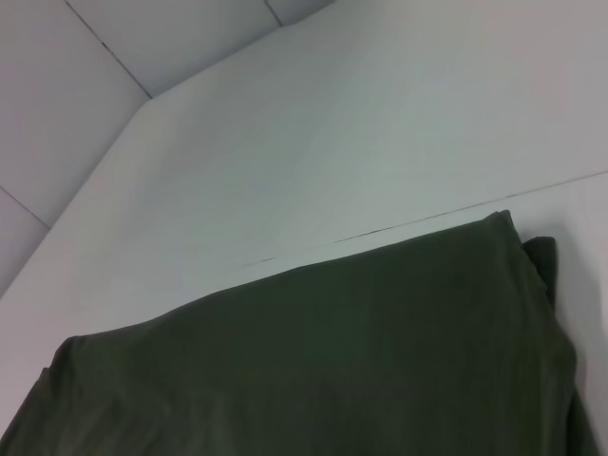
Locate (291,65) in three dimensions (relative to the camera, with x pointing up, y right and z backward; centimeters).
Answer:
(24.9, -2.7, -86.9)

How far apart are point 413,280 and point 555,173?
121 mm

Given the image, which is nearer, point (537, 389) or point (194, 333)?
point (537, 389)

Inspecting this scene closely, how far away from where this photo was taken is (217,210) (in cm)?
67.2

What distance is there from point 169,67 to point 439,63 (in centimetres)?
72.4

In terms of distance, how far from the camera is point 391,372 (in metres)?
0.354

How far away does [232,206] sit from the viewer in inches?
25.75

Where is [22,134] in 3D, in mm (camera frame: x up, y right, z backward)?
(168, -502, -1017)

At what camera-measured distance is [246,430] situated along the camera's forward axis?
39.3 centimetres

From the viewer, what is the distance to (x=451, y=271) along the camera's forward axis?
0.384 m

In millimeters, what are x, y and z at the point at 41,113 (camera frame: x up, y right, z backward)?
(212, -485, -1051)

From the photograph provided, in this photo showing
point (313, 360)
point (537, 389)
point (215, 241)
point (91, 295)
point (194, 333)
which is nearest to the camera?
point (537, 389)

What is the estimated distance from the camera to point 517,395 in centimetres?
29.7

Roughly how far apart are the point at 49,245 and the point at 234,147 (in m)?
0.393

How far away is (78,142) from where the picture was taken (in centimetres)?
110.5

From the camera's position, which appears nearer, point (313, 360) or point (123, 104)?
point (313, 360)

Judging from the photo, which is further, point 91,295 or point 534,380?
point 91,295

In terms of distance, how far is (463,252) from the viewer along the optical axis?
39.1cm

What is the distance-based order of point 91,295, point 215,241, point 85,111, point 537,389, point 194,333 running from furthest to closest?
point 85,111, point 91,295, point 215,241, point 194,333, point 537,389

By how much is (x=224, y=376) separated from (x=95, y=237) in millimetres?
484

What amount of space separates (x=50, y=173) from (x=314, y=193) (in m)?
0.680

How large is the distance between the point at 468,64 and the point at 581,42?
0.356 ft

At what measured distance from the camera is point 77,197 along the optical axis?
1053 millimetres
